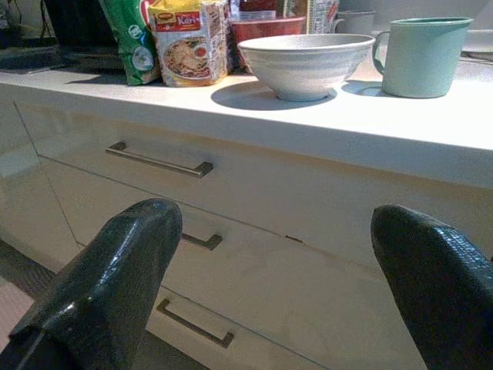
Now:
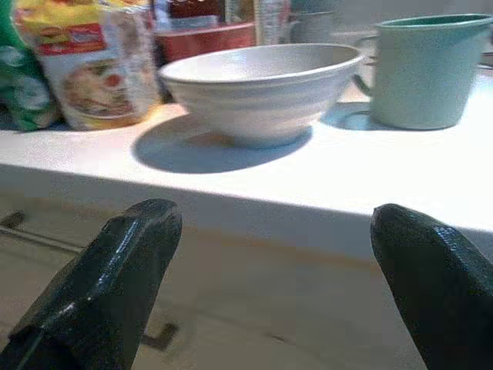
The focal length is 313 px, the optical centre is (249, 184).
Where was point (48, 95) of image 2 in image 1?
[153, 60]
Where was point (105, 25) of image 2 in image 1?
[202, 13]
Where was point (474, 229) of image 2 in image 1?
[418, 140]
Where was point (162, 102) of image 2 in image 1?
[228, 73]
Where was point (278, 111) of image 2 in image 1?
[312, 72]
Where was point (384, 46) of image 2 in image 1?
[393, 36]
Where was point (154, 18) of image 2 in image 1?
[229, 11]
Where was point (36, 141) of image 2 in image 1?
[143, 91]
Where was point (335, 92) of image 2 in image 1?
[353, 63]
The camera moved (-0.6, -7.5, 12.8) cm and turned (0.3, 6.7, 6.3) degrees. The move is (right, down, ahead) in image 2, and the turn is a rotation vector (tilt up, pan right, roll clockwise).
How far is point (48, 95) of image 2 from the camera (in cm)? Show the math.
Same point in image 1: (153, 60)
Lens distortion: small
Corrected for the turn = (153, 60) rotated by (-0.3, -6.7, -6.3) degrees = (98, 70)
Parallax in x = 98 - 48 = 50 px
Pixels from centre = 98 - 249 = -151 px
Depth = (focal length · move right - pixels from centre · move ahead) / parallax = (313 · (-0.6) - (-151) · 12.8) / 50 = (-187.8 - (-1932.8)) / 50 = 1745 / 50 = 34.9 cm
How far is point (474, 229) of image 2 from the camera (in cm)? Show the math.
Same point in image 1: (418, 140)
Lens distortion: small
Corrected for the turn = (418, 140) rotated by (-0.3, -6.7, -6.3) degrees = (368, 129)
Parallax in x = 368 - 474 = -106 px
Pixels from centre = 368 - 249 = 119 px
Depth = (focal length · move right - pixels from centre · move ahead) / parallax = (313 · (-0.6) - 119 · 12.8) / (-106) = (-187.8 - 1523.2) / (-106) = -1711 / (-106) = 16.1 cm
